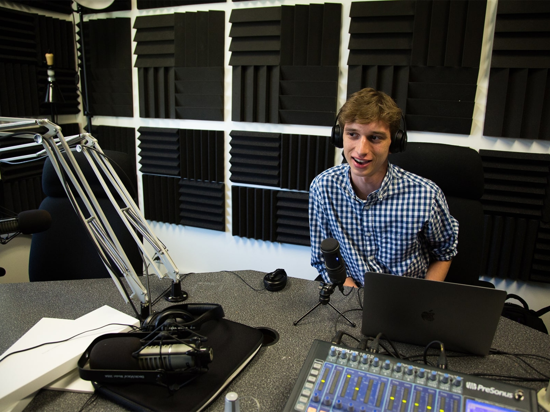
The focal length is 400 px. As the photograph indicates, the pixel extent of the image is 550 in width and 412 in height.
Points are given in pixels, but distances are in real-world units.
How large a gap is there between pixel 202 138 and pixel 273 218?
2.64 ft

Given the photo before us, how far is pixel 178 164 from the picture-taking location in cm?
312

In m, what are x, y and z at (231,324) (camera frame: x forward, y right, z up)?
(1.12, -0.12, -0.33)

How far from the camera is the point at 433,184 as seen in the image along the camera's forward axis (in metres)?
1.52

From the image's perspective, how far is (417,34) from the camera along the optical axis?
229 centimetres

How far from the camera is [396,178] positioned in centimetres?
155

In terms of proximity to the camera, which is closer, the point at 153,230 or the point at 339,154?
the point at 339,154

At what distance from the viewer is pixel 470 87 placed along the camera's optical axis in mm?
2241

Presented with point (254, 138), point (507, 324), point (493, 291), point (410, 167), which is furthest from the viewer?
point (254, 138)

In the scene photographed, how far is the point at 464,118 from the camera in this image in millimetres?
2284

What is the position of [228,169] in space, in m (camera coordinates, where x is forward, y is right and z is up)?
(2.97, -0.34, 0.27)

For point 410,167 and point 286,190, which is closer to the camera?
point 410,167

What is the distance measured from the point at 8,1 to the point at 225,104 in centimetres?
160

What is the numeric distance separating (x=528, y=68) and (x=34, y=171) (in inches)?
129

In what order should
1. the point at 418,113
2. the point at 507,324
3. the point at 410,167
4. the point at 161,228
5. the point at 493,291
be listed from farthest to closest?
the point at 161,228 → the point at 418,113 → the point at 410,167 → the point at 507,324 → the point at 493,291

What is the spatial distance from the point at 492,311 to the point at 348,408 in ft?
1.41

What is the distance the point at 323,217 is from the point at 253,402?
0.92 meters

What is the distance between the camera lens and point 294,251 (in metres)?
2.88

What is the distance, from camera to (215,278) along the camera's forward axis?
1.48 meters

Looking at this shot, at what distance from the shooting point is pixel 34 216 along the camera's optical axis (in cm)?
107

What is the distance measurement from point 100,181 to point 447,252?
124 cm

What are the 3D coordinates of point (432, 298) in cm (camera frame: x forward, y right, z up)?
(96, 38, -22)

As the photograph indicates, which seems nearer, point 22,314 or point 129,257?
point 22,314
